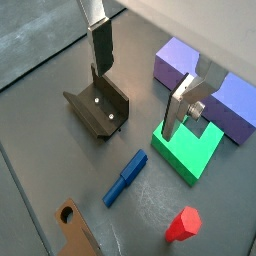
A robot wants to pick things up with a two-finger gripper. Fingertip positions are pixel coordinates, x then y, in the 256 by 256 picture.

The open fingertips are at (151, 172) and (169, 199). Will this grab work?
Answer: No

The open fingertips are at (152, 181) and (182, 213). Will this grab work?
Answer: No

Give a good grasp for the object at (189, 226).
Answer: [[172, 204], [193, 250]]

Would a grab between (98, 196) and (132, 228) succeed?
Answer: No

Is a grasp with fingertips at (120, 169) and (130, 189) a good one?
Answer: Yes

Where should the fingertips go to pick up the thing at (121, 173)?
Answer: [[118, 169], [134, 189]]

